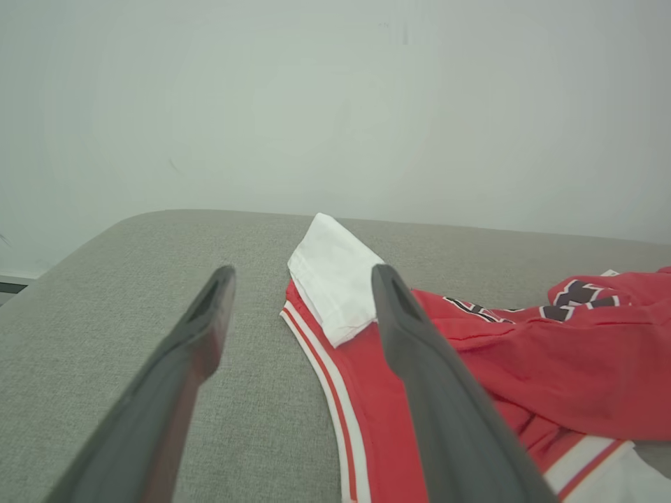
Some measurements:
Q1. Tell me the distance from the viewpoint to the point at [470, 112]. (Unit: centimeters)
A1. 61.1 cm

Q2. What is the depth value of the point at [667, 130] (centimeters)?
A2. 62.5 cm

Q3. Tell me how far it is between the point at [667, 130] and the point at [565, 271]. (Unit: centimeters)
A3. 45.2 cm

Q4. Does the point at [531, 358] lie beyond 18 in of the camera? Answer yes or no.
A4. no

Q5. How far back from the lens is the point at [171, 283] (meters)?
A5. 0.324 m

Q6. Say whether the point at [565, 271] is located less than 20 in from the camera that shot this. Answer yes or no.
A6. yes

